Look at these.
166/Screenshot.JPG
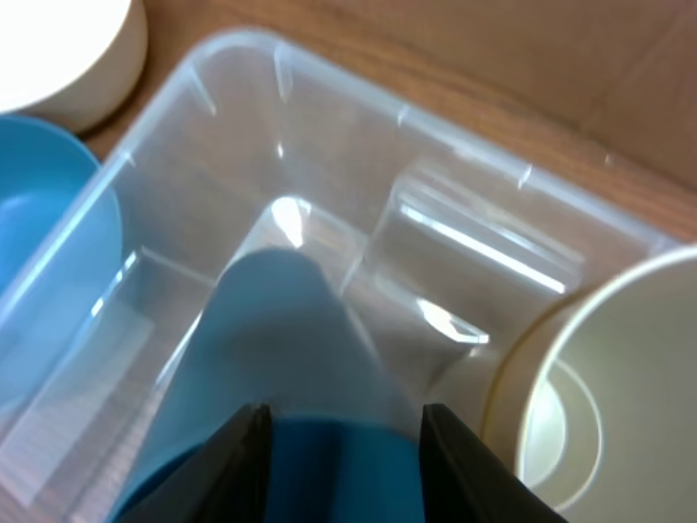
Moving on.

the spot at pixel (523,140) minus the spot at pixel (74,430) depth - 48 mm.
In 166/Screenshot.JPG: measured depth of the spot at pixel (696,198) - 313 mm.
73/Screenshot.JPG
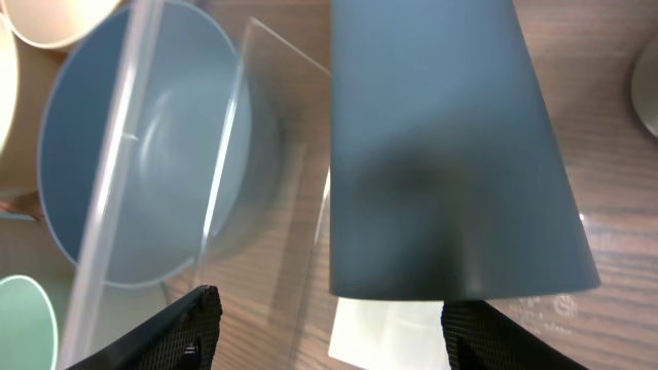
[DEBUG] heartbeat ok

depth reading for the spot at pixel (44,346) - 224 mm.
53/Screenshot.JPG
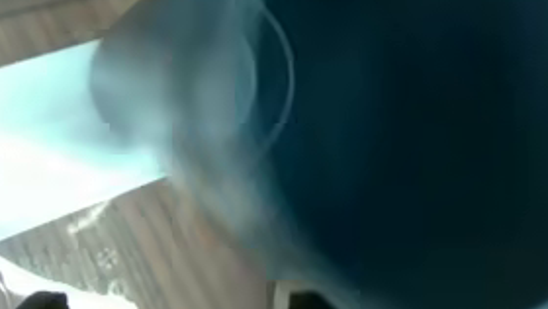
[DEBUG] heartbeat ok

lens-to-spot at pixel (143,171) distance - 295 mm.
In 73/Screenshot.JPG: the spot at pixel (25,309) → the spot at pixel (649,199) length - 360 mm.
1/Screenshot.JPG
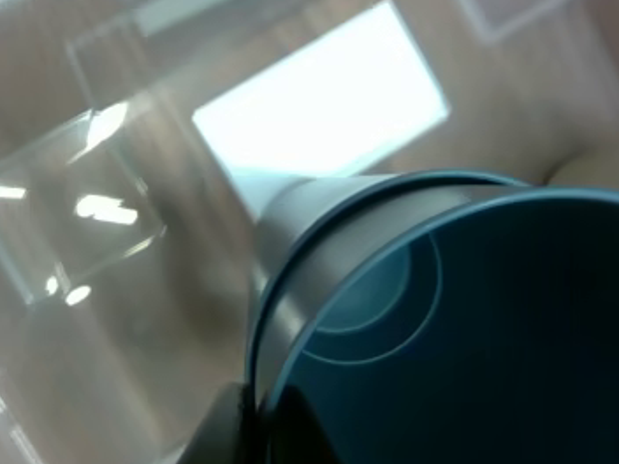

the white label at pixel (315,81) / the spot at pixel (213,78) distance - 54 mm.
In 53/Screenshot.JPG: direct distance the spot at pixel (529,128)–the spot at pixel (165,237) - 186 mm.
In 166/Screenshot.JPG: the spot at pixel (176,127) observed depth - 192 mm.
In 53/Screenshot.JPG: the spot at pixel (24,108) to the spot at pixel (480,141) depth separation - 97 mm.
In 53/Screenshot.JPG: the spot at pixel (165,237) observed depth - 302 mm.
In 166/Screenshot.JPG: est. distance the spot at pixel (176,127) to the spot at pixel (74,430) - 203 mm.
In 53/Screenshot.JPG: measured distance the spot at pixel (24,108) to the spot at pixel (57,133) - 19 mm.
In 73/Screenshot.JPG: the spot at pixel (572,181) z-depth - 166 mm.
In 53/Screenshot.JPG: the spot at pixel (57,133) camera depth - 274 mm.
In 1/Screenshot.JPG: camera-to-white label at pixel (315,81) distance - 303 mm.
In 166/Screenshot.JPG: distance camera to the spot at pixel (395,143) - 193 mm.
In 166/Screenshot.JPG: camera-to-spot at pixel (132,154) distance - 178 mm.
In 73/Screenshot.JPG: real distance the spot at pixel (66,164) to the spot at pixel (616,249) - 333 mm.
